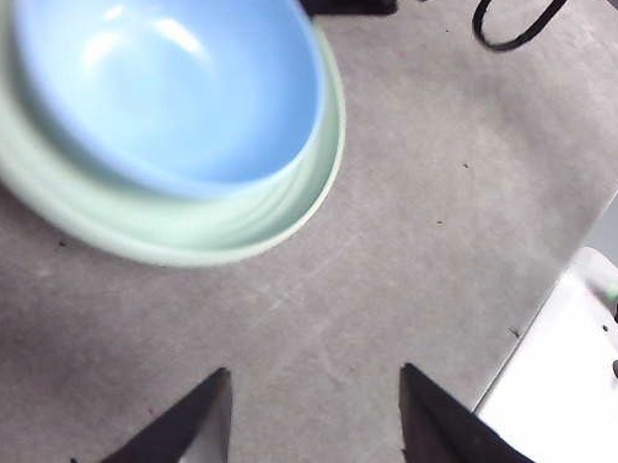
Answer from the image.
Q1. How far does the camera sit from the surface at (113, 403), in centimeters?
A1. The depth of the surface at (113, 403) is 29.8 centimeters.

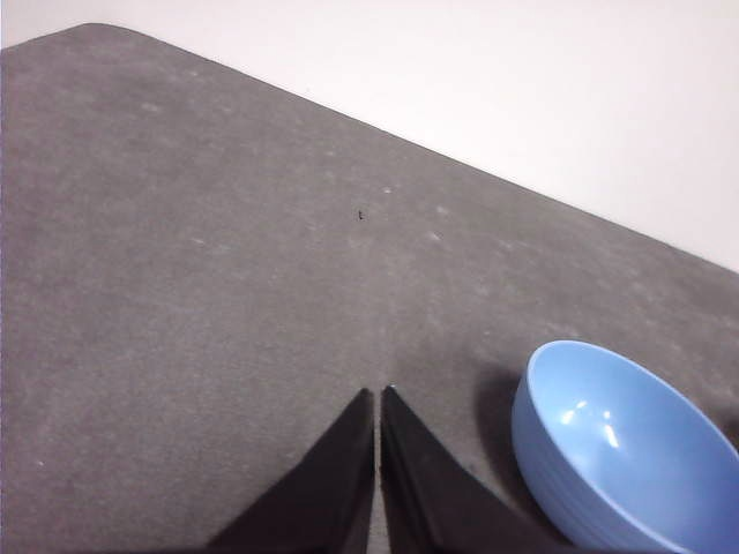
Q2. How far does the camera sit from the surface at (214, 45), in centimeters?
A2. The depth of the surface at (214, 45) is 64.6 centimeters.

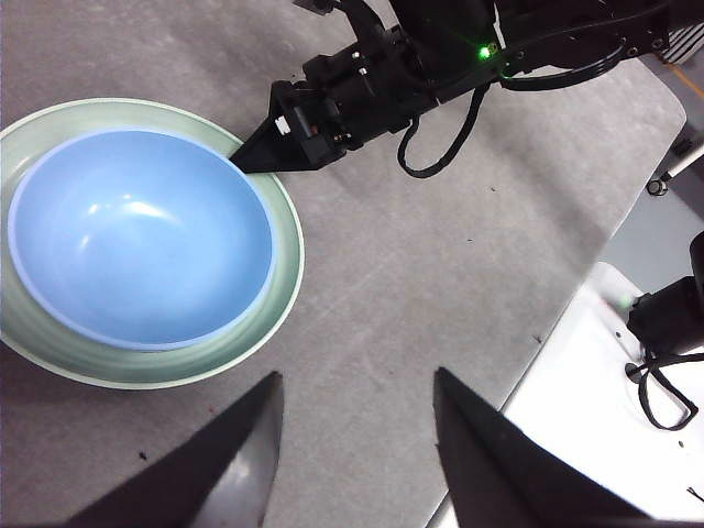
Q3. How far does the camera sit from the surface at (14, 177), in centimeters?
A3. The depth of the surface at (14, 177) is 28.8 centimeters.

